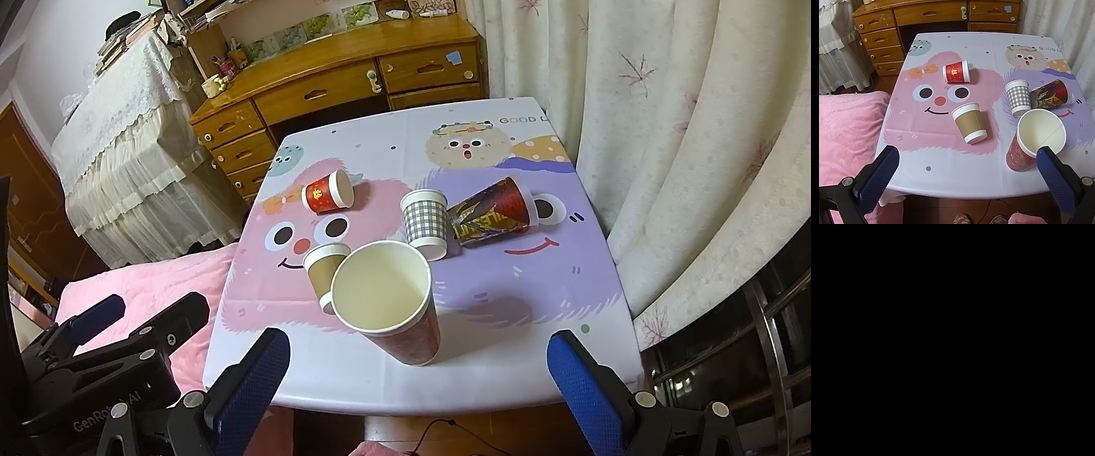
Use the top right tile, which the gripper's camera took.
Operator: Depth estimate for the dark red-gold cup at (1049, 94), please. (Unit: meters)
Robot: roughly 0.413 meters
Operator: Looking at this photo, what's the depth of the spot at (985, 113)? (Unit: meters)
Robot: roughly 0.473 meters
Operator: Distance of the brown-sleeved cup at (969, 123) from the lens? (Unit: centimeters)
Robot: roughly 39.4 centimeters
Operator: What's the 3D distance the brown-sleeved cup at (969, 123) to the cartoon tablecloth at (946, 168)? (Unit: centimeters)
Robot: roughly 12.9 centimeters
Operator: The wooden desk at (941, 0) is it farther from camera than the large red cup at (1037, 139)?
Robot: yes
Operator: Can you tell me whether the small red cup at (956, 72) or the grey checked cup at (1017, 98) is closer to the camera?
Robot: the grey checked cup
